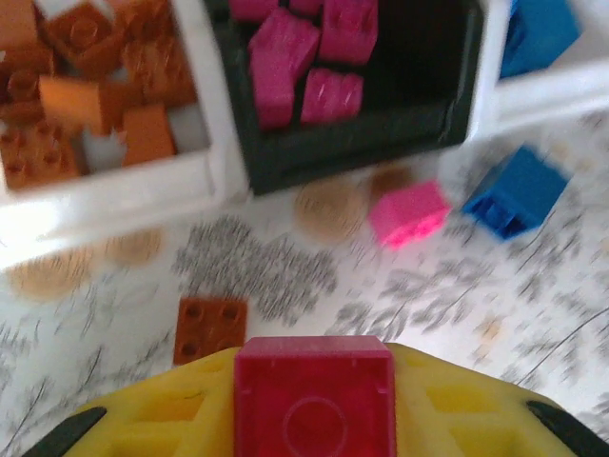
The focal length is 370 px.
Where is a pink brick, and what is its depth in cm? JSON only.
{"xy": [333, 94], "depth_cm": 20.7}
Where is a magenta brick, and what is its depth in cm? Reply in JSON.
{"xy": [286, 33], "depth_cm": 21.3}
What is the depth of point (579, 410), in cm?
19.6
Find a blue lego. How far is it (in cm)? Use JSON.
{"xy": [517, 194], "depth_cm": 19.3}
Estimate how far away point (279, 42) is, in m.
0.210
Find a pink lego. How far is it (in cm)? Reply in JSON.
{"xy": [409, 213], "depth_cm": 18.2}
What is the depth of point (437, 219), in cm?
18.7
